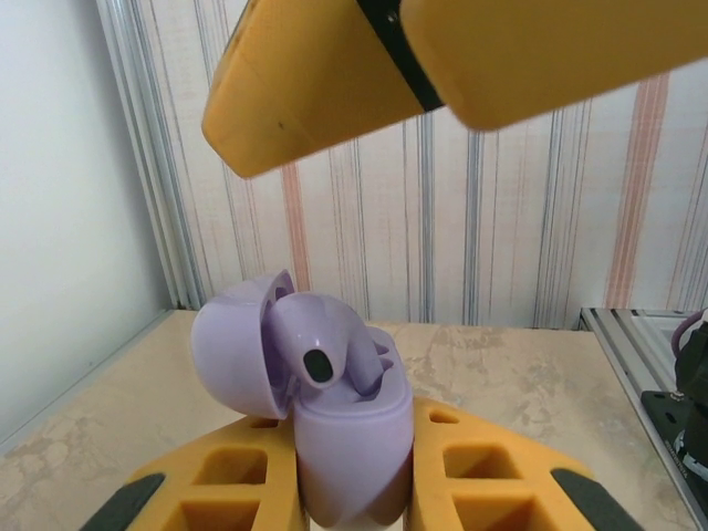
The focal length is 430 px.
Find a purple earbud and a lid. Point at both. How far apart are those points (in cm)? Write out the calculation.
Purple earbud: pixel (321, 336), depth ≈ 6.3 cm
Lid: pixel (239, 365), depth ≈ 6.6 cm
Difference across the image ≈ 1.4 cm
Depth difference = 6.6 - 6.3 = 0.3 cm
Straight-line distance = √(difference across the image² + depth difference²) = √(1.4² + 0.3²) = 1.4 cm
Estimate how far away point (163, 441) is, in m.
0.494
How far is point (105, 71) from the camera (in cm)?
73.8
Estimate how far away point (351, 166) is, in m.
0.697
